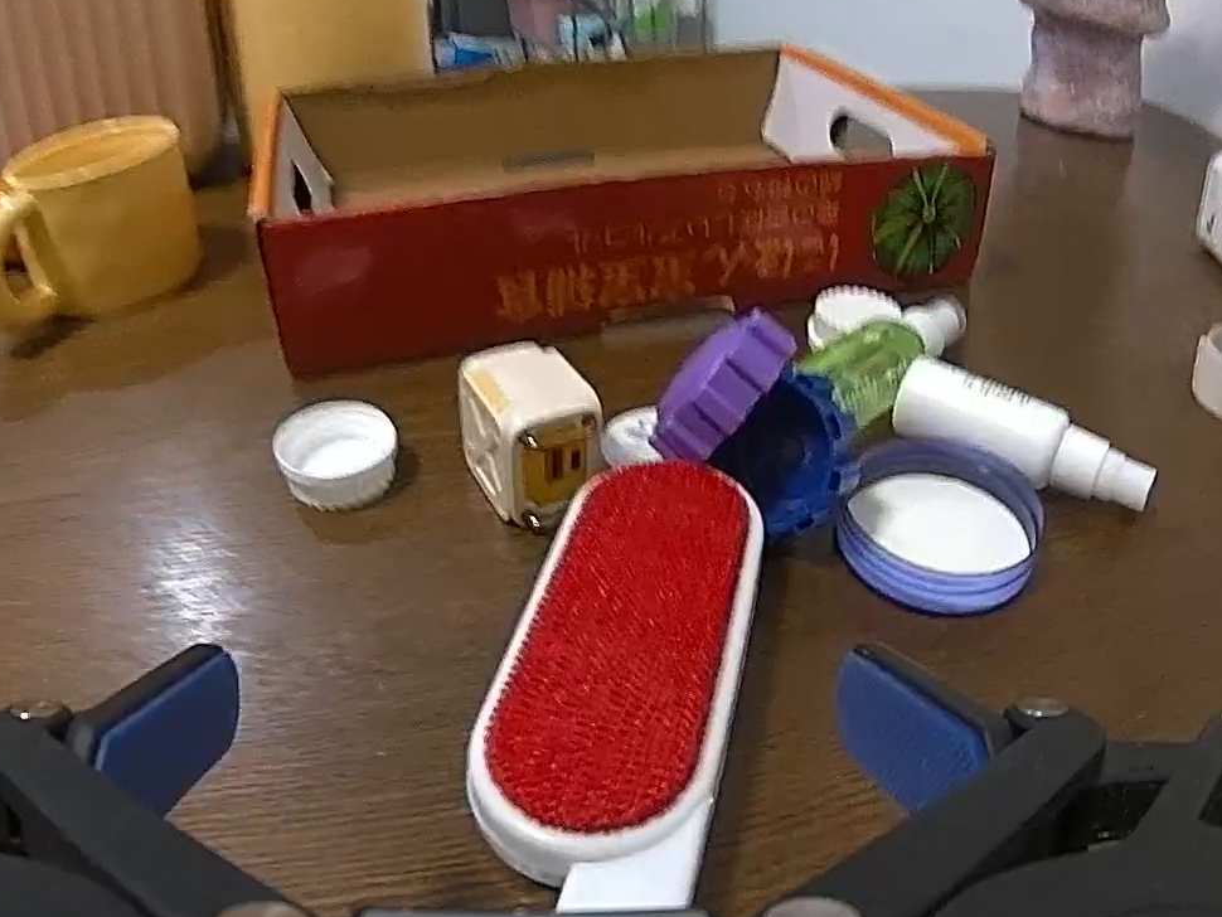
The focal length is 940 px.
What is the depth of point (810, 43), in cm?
162.3
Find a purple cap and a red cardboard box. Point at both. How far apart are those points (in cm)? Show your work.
Purple cap: pixel (743, 357), depth ≈ 26.7 cm
Red cardboard box: pixel (456, 214), depth ≈ 34.9 cm
Offset in the image plane ≈ 10.8 cm
Depth offset = 34.9 - 26.7 = 8.2 cm
Total distance = √(offset in the image plane² + depth offset²) = √(10.8² + 8.2²) = 13.6 cm
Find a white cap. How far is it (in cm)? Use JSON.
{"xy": [1086, 470], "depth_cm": 27.8}
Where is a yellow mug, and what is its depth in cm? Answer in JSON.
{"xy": [100, 208], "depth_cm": 41.1}
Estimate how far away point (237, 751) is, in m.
0.226
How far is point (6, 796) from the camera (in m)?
0.077
